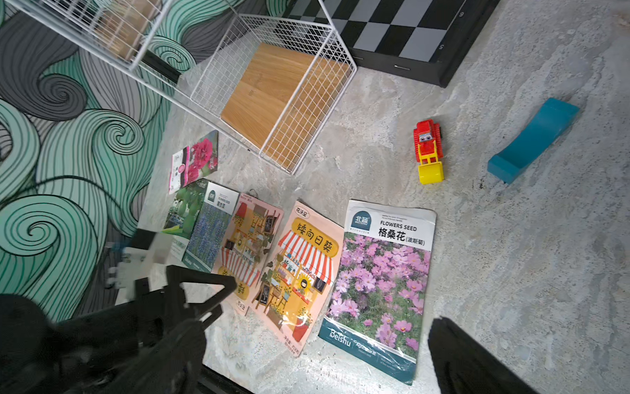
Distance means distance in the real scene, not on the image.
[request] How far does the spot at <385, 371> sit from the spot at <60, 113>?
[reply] Approximately 88.4 cm
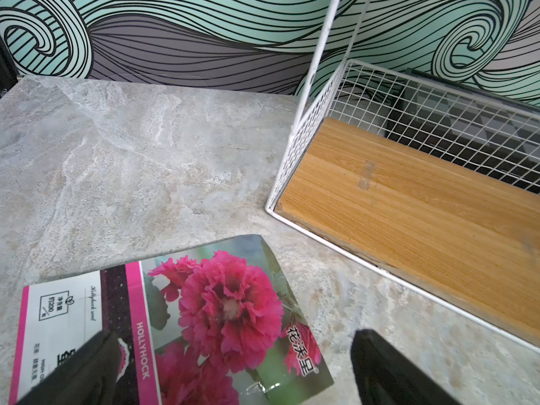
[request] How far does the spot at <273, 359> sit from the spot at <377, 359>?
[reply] Approximately 9.3 cm
